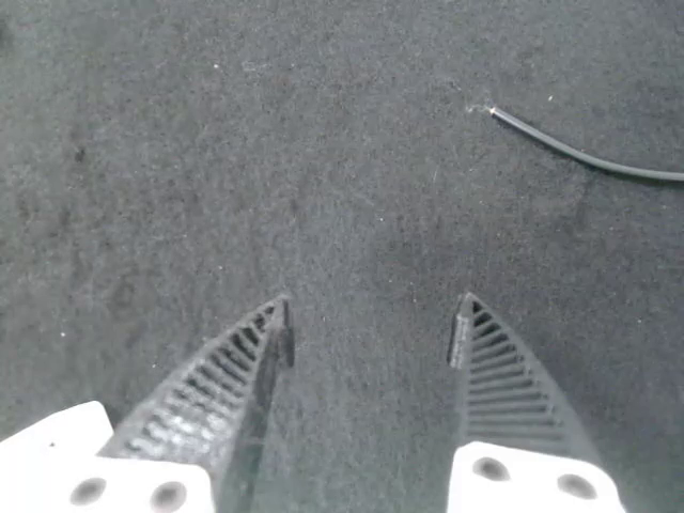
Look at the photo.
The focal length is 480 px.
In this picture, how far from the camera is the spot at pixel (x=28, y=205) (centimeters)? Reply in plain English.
From the viewpoint of this photo, the spot at pixel (x=28, y=205) is 19.6 cm away.
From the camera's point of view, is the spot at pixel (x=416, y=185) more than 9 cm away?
yes
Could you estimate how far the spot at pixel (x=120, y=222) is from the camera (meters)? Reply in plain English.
Seen from the camera, the spot at pixel (x=120, y=222) lies at a depth of 0.187 m.
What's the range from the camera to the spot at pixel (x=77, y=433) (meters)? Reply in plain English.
From the viewpoint of this photo, the spot at pixel (x=77, y=433) is 0.159 m away.
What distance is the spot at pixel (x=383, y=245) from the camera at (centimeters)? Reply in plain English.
The camera is separated from the spot at pixel (x=383, y=245) by 16.6 cm.
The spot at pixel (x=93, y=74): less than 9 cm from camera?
no
